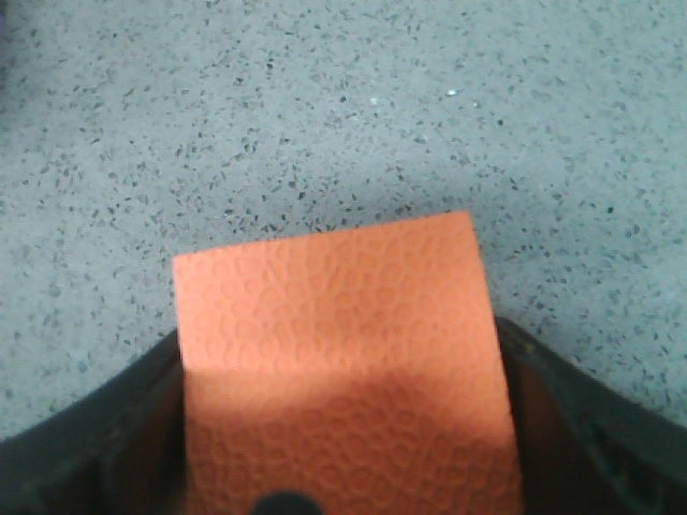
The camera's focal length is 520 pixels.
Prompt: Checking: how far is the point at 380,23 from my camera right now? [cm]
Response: 19.3 cm

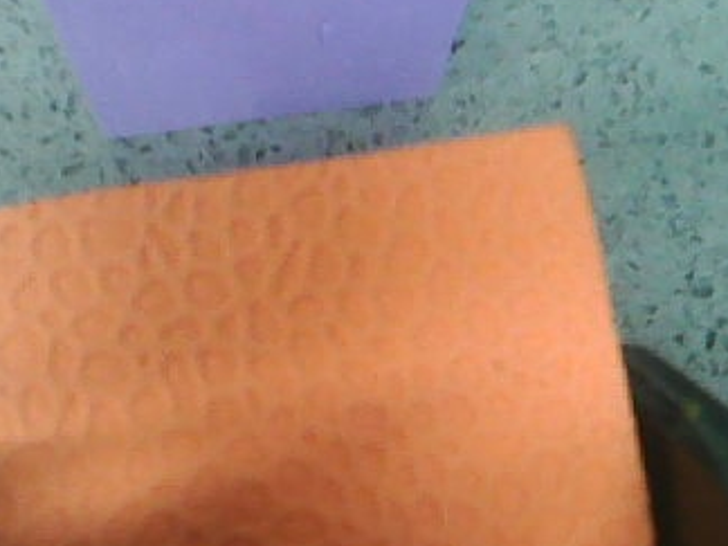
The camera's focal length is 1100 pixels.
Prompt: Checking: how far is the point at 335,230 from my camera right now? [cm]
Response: 10.0 cm

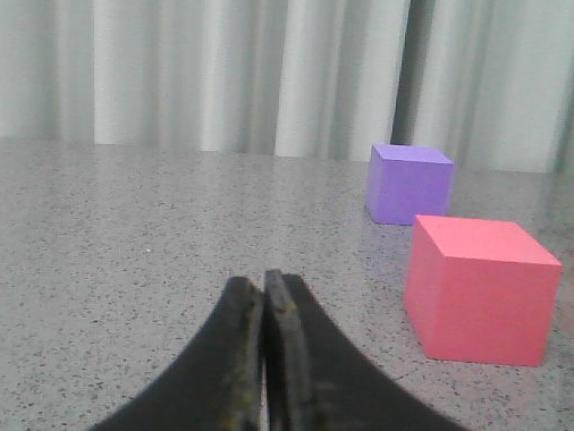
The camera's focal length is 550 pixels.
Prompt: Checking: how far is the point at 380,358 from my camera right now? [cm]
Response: 30.0 cm

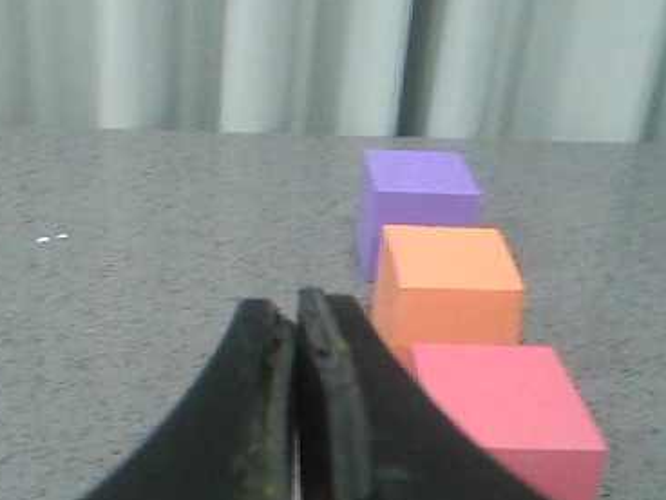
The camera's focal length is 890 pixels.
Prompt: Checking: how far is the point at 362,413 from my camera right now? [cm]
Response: 8.8 cm

